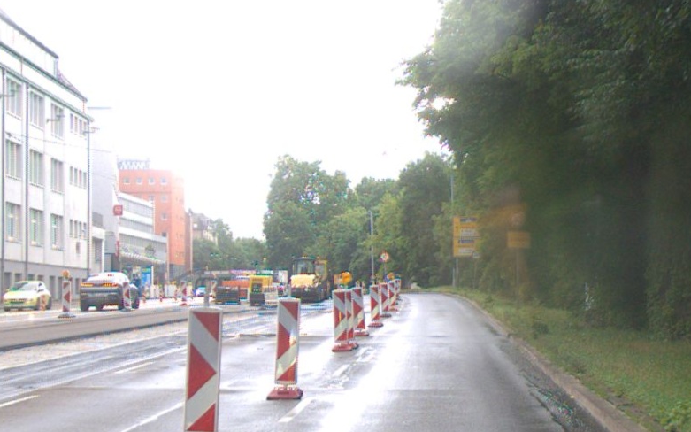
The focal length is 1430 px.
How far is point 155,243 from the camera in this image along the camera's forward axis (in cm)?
1244

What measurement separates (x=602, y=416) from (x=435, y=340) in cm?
1876

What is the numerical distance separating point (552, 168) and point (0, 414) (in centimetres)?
2574

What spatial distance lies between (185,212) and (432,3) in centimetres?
2108

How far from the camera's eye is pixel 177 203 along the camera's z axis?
12.7 metres

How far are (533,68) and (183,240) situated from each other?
57.4 feet

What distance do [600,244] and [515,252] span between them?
3266cm

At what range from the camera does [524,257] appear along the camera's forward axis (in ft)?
214

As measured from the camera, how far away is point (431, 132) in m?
34.5

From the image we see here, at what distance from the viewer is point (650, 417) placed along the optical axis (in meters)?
14.7

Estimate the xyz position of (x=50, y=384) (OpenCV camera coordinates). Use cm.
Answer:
(-437, 240, 2168)

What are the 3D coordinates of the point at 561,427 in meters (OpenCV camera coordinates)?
(2.28, 2.13, 14.91)

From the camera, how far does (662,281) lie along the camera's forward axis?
3092cm

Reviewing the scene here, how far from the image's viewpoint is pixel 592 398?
1724 cm

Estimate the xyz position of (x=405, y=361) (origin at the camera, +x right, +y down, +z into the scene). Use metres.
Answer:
(1.11, 2.57, 26.40)

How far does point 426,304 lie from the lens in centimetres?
5592

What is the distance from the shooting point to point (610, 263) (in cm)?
3273

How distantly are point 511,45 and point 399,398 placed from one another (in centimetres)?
1353
